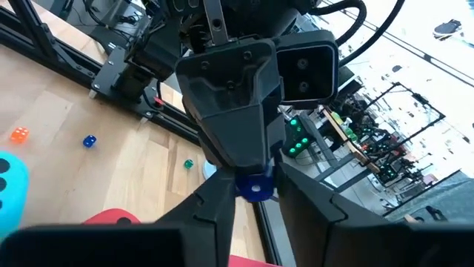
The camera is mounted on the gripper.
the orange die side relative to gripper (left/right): left
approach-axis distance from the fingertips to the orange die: 19.3cm
